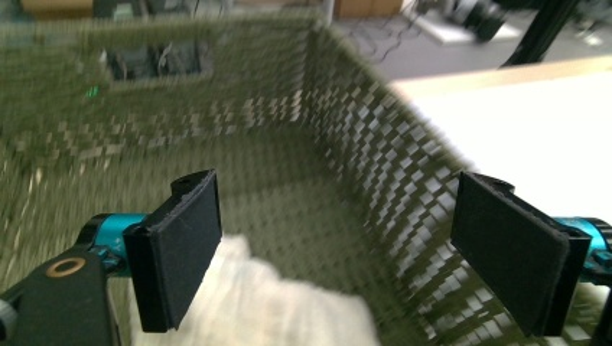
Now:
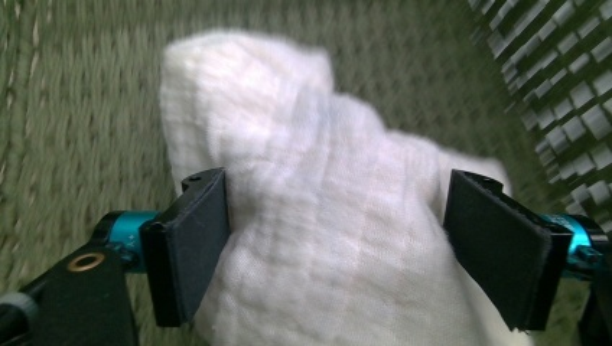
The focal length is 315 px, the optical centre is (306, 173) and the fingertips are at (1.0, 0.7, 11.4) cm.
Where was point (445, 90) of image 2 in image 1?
[326, 245]
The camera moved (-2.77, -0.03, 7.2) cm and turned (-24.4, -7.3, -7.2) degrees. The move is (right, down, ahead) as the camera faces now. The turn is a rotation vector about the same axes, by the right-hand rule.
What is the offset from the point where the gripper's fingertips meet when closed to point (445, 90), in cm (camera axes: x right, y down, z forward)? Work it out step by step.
Match in image 1: (326, 245)
Lens distortion: small
Corrected for the turn = (326, 245) rotated by (24.4, 7.3, 7.2) degrees = (366, 114)
Shift in x = 366 - 445 = -79 px
Pixels from centre = 366 - 306 = 60 px
Depth = (focal length * move right - pixels from centre * move ahead) / shift = (315 * (-2.77) - 60 * 7.2) / (-79) = (-872.55 - 432) / (-79) = -1304.55 / (-79) = 16.5 cm
Right of the camera = (x - centre x) * depth / focal length = (445 - 306) * 16.5 / 315 = 7.3 cm
Down from the camera = (y - centre y) * depth / focal length = (90 - 173) * 16.5 / 315 = -4.3 cm
From the fingertips = (right, down, depth) - fingertips = (7.3, -4.3, 16.5) - (1.0, 0.7, 11.4) = (6.3, -5.0, 5.1) cm
Is that point where the fingertips would close? no
